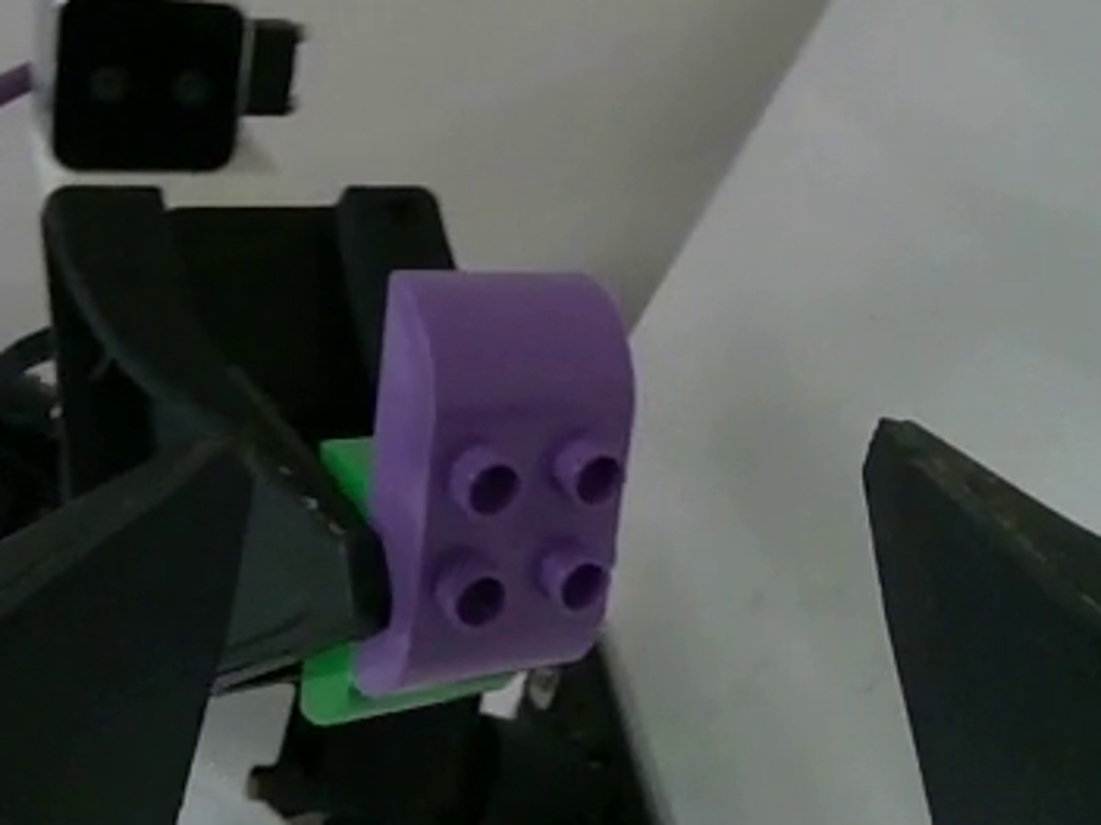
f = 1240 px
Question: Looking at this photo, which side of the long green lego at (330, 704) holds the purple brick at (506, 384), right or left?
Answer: Right.

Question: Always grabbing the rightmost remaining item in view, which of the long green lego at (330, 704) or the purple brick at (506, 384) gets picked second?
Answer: The long green lego.

